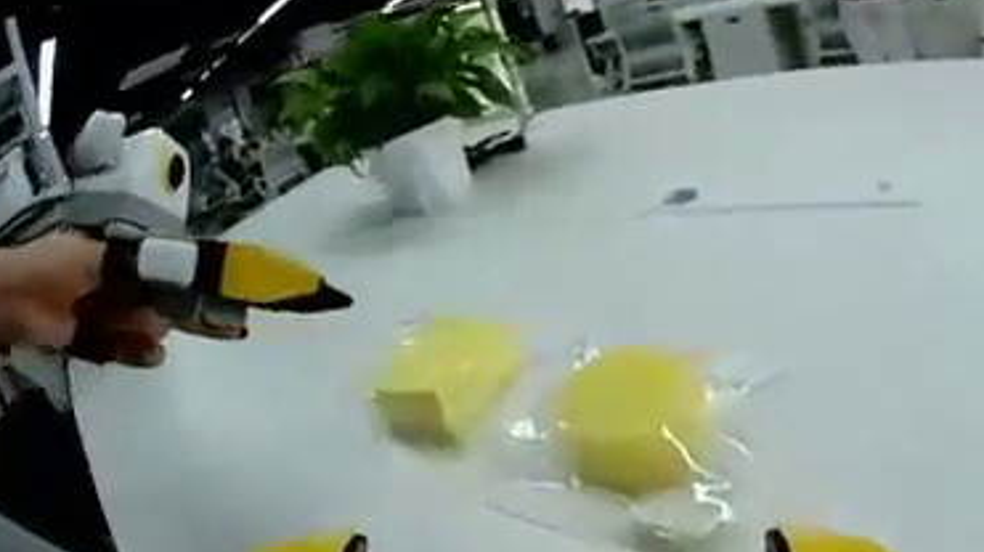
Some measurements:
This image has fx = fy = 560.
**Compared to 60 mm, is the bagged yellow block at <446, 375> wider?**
yep

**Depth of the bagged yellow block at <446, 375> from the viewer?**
~353 mm

